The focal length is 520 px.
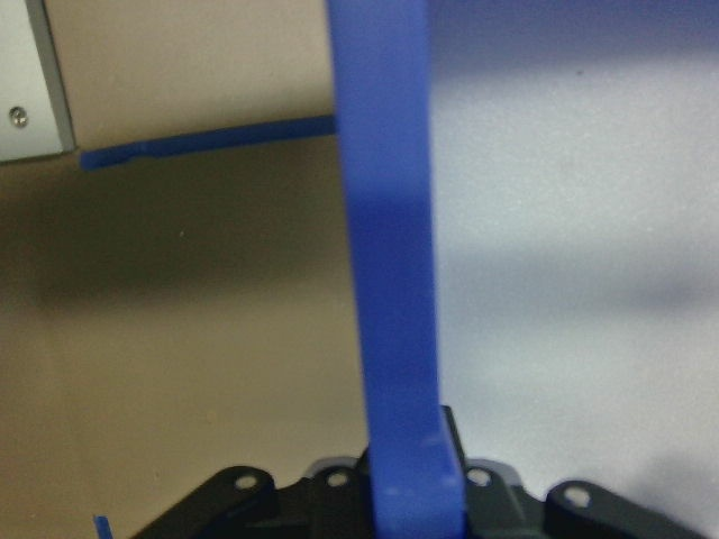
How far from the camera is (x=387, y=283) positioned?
0.274 feet

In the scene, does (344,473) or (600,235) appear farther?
(600,235)

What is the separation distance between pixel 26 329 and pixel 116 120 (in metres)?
0.14

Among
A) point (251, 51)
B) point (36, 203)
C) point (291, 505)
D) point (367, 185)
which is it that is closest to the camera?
point (367, 185)

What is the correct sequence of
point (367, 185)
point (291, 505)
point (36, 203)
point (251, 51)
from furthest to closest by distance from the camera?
point (36, 203) > point (251, 51) > point (291, 505) > point (367, 185)

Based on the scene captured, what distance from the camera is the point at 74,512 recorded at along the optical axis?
352 mm

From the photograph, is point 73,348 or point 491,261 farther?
point 73,348

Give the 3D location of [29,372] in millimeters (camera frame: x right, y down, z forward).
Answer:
(-209, 64, 325)

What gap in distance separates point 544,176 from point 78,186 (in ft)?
0.84

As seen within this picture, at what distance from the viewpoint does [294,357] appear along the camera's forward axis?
31.1 cm

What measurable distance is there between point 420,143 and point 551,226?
0.23 m

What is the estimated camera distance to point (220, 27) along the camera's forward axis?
0.27 m

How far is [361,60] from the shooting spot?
0.228ft

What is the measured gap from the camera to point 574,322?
0.29 meters

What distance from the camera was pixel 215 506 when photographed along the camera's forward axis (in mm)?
102

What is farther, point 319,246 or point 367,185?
point 319,246

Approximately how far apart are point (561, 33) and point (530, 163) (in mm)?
64

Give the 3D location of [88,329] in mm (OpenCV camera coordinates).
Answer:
(-167, 36, 314)

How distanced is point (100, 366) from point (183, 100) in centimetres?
17.0

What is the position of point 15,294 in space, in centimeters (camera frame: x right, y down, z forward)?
(-20.9, 1.5, 31.1)

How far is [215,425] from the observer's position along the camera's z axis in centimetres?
32.7

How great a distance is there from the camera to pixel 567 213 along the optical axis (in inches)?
10.94

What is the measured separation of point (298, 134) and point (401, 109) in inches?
8.36
